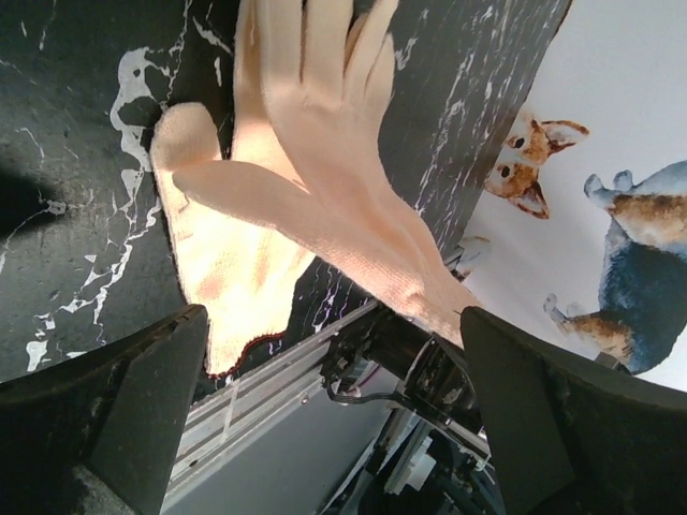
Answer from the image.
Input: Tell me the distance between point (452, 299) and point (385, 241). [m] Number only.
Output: 0.043
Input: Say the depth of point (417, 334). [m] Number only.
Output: 0.469
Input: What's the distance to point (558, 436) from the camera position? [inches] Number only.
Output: 3.3
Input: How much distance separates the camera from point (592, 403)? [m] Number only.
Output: 0.073
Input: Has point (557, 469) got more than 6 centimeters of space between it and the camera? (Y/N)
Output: Y
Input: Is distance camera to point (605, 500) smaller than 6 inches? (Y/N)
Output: Y
